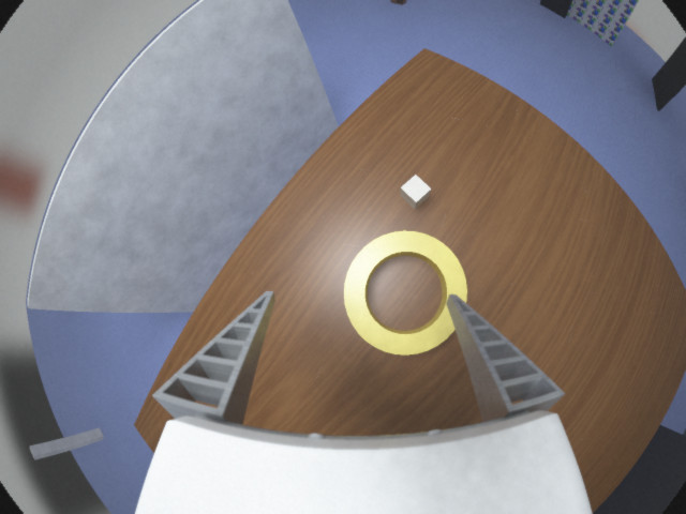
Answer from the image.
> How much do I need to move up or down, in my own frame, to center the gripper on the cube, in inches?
1.0 inches up.
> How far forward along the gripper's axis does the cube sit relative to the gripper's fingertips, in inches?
Approximately 5.1 inches.
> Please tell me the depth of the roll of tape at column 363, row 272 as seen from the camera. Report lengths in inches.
Approximately 9.2 inches.
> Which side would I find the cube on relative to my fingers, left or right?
Right.
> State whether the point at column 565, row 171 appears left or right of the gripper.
Right.
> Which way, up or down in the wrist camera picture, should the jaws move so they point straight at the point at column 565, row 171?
Up.
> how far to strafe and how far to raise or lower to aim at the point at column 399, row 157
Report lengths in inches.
1.9 inches right and 2.0 inches up.
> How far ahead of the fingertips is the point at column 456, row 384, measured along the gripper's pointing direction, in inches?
Approximately 0.6 inches.
